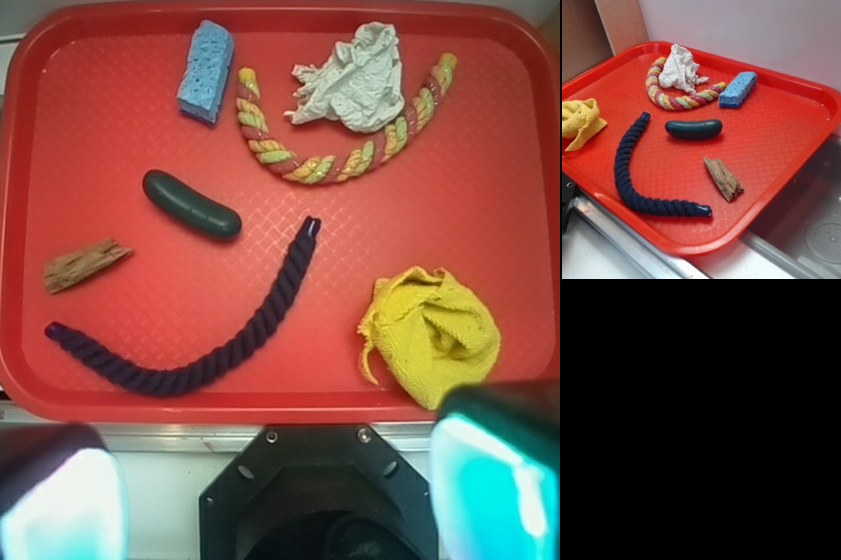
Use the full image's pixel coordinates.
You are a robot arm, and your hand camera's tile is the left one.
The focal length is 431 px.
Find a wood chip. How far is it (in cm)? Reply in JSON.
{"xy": [87, 265], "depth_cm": 29.2}
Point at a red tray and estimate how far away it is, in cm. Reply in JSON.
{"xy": [535, 177], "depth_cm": 31.7}
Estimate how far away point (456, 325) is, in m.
0.273
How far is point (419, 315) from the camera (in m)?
0.271
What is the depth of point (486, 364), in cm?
28.0
